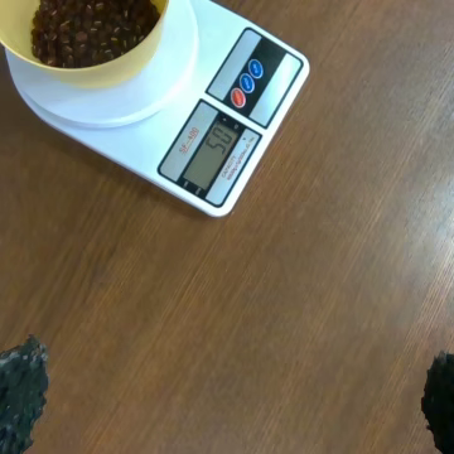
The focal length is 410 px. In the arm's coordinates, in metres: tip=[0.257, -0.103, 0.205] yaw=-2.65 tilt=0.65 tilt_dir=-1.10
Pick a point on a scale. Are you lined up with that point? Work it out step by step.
Scale: at (184, 124)
Going straight down, the gripper lands at: (235, 327)
Error right in the picture ≈ -0.041 m
Error up in the picture ≈ 0.151 m
Picture right, in the arm's axes = (cos(yaw), sin(yaw)) = (cos(-2.65), sin(-2.65)) = (-0.882, -0.472)
Picture up, in the arm's axes = (-sin(yaw), cos(yaw)) = (0.472, -0.882)
Move = error right × picture right + error up × picture up = -0.041 × (-0.882, -0.472) + 0.151 × (0.472, -0.882) = (0.107, -0.114) m
New position = tip + move = (0.257, -0.103) + (0.107, -0.114) = (0.364, -0.217) m
Length of the move = √(0.107² + (-0.114)²) = 0.156 m
Lined up (within 0.02 m)? 0.156 ≥ 0.02, so no
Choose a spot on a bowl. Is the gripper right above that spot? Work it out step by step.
Bowl: at (17, 42)
Going straight down, the gripper lands at: (235, 327)
Error right in the picture ≈ -0.147 m
Error up in the picture ≈ 0.184 m
Picture right, in the arm's axes = (cos(yaw), sin(yaw)) = (cos(-2.65), sin(-2.65)) = (-0.882, -0.472)
Picture up, in the arm's axes = (-sin(yaw), cos(yaw)) = (0.472, -0.882)
Move = error right × picture right + error up × picture up = -0.147 × (-0.882, -0.472) + 0.184 × (0.472, -0.882) = (0.217, -0.093) m
New position = tip + move = (0.257, -0.103) + (0.217, -0.093) = (0.474, -0.196) m
Length of the move = √(0.217² + (-0.093)²) = 0.236 m
Lined up (within 0.02 m)? 0.236 ≥ 0.02, so no
